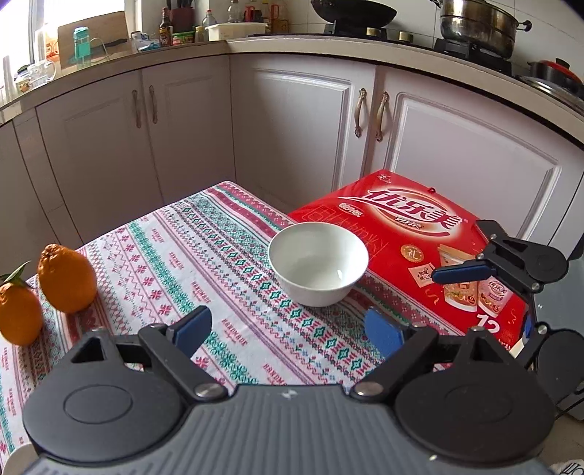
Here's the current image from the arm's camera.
How much farther point [403, 56] is than the patterned tablecloth @ [204, 255] from the camera: 11.0 centimetres.
The z-distance from the camera to the red box @ [419, 234] is 43.3 centimetres.
The range from the camera to the lone white bowl @ [317, 263] is 34.0 centimetres.
When point [453, 316] and point [258, 144] are compared by camera distance, the farther is point [258, 144].
Relative to the camera, point [441, 291] sits at a depth of 34.2 centimetres.
From the look of it, point [223, 151] is 112.3 centimetres from the camera.
